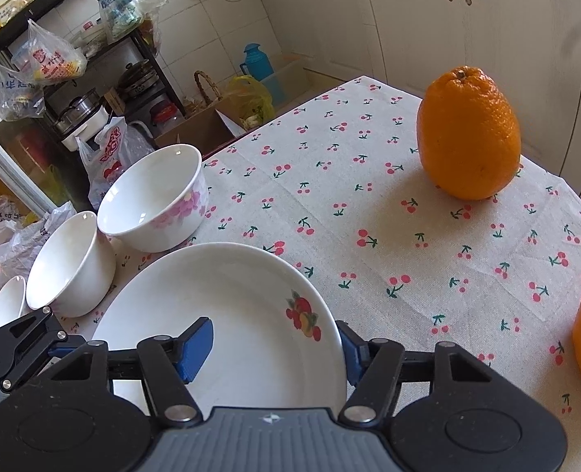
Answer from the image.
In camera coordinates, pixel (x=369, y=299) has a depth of 180mm.
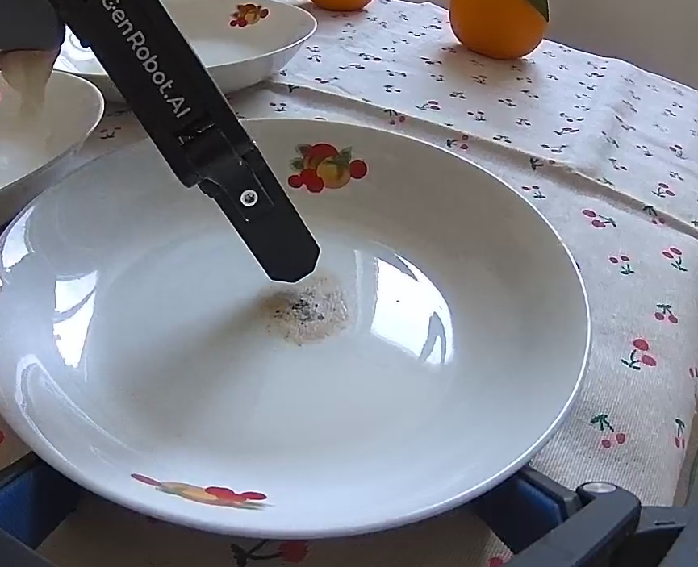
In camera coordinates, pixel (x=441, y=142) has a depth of 315mm.
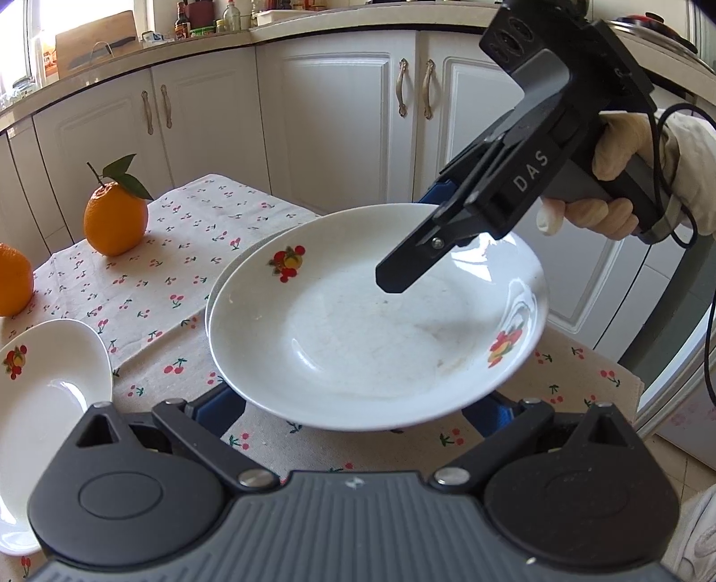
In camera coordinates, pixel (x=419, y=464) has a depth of 154mm.
